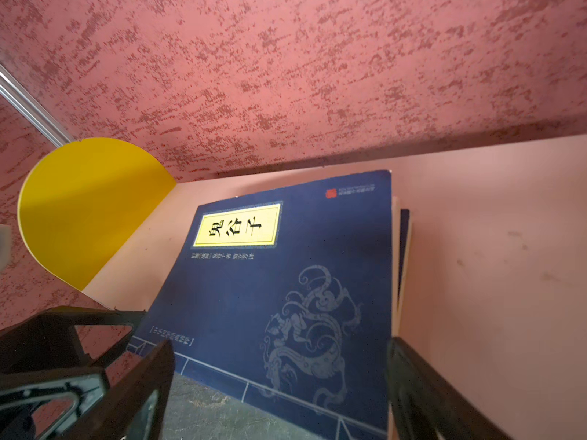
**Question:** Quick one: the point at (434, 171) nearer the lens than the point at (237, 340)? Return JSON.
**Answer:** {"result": false}

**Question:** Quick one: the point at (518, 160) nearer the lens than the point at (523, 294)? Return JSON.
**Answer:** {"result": false}

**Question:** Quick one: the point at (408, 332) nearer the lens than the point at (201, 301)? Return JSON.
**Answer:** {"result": true}

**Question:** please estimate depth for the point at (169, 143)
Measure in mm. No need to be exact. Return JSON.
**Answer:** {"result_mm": 464}

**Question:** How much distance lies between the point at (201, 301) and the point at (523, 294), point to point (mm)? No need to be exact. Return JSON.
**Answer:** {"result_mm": 186}

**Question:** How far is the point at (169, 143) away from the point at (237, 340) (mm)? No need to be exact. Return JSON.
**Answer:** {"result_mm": 433}

